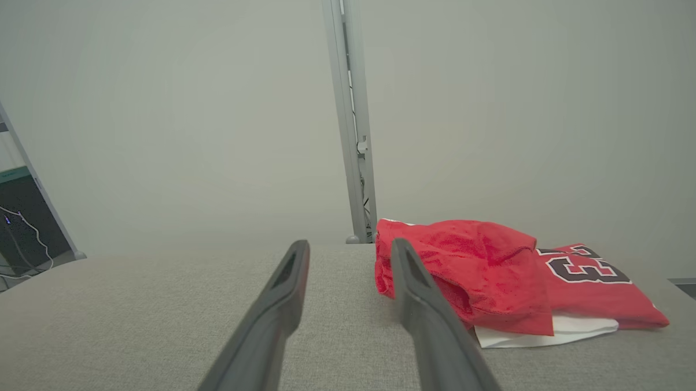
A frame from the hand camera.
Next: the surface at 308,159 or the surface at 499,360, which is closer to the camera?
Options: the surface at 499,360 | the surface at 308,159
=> the surface at 499,360
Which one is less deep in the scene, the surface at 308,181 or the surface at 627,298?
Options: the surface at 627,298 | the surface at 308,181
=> the surface at 627,298
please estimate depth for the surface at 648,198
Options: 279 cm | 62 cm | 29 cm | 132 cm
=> 62 cm
